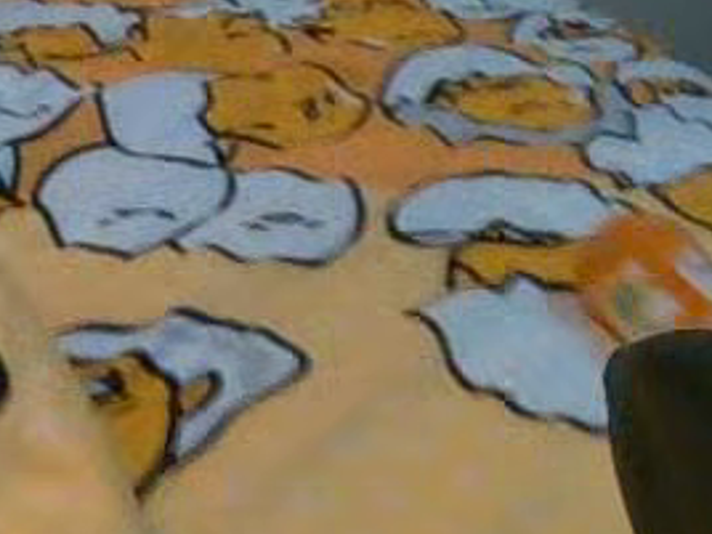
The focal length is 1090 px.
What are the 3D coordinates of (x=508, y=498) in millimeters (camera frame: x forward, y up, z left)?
(388, -80, -52)

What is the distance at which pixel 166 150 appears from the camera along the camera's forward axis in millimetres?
637

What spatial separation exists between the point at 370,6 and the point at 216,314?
57.6 cm

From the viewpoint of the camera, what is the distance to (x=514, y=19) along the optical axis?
97.9cm

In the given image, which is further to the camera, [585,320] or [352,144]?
[352,144]

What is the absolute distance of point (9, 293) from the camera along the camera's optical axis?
0.363 metres

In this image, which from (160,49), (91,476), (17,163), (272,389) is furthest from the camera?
(160,49)

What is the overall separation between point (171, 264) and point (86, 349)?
3.51 inches

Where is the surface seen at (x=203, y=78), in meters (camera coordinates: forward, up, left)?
(0.762, 0.133, 0.108)

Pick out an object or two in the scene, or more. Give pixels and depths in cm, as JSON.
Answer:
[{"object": "bottle", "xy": [684, 290], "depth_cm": 46.5}]

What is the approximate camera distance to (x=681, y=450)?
0.096 meters

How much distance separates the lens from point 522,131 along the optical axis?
2.402ft

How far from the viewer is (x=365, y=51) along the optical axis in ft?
2.806

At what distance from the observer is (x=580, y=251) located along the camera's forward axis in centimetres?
56.6

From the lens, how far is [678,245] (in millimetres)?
491

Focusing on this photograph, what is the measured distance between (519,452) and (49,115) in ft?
1.303

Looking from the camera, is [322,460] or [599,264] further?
[599,264]

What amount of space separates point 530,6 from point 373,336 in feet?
2.075
